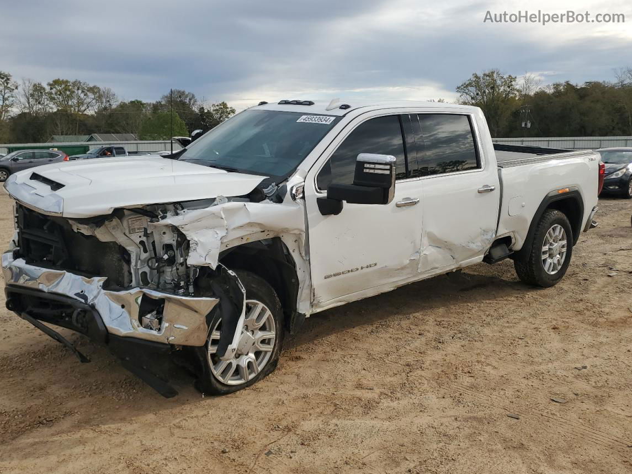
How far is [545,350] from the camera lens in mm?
5035

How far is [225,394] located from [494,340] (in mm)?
2556

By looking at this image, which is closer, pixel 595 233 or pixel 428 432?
pixel 428 432

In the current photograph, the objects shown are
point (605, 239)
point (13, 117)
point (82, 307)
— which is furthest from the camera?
point (13, 117)

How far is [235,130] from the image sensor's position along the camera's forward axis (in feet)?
17.2

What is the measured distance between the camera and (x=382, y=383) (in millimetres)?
4334

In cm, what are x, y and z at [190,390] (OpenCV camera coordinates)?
(-89, 109, 416)

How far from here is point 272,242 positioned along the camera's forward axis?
13.5ft

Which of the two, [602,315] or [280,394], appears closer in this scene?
[280,394]

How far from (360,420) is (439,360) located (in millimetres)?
1261

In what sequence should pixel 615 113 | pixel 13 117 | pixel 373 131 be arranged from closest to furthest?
pixel 373 131, pixel 615 113, pixel 13 117

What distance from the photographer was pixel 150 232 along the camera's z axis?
3588 mm

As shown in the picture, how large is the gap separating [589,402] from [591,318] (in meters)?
2.02

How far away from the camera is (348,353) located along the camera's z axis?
4.89 meters

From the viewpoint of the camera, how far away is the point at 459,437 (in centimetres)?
358

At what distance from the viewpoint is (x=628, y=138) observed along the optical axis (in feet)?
126

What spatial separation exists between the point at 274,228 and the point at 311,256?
443 millimetres

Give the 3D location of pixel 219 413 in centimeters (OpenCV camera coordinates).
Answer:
(-63, 115, 381)

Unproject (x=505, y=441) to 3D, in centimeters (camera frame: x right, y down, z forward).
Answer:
(114, 123, 355)

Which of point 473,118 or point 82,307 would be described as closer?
point 82,307

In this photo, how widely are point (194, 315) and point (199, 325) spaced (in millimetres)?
75

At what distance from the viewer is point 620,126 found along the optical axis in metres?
52.5

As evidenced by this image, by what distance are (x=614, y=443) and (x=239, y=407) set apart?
92.0 inches
